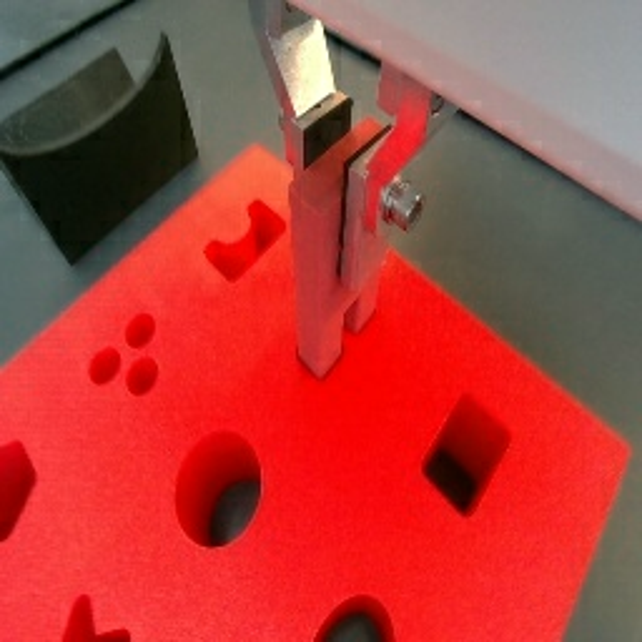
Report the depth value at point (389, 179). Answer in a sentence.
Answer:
I'd say 10 cm.
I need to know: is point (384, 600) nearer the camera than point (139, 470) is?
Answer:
Yes.
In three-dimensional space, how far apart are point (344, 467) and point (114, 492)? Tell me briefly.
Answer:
Around 9 cm, point to point.
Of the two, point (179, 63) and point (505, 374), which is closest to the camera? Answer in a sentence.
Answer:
That's point (505, 374).
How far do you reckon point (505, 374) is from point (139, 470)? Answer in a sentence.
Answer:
That's roughly 16 cm.
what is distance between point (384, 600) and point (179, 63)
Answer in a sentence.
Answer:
It comes to 41 cm.
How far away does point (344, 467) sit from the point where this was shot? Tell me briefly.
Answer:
Depth: 16 cm.
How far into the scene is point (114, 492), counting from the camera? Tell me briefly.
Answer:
Around 16 cm.
